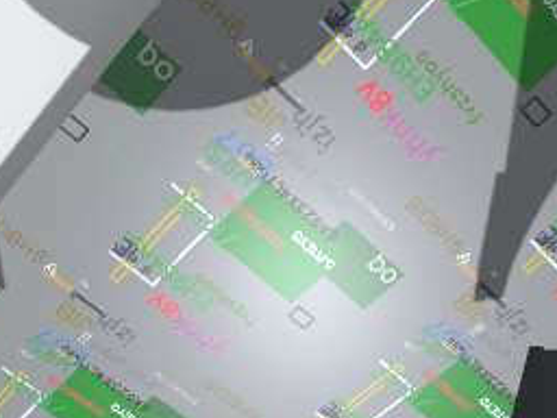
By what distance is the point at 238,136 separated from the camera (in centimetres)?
11.0

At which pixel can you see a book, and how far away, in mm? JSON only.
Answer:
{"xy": [410, 207], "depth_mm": 116}

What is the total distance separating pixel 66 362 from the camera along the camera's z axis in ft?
0.416

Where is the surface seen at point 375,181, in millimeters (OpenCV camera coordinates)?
(17, -5, 114)

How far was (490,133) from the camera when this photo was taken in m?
0.111

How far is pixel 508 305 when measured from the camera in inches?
4.88

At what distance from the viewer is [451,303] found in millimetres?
124

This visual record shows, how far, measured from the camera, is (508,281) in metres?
0.122

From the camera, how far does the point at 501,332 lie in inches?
4.97

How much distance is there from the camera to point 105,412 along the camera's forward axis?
132mm
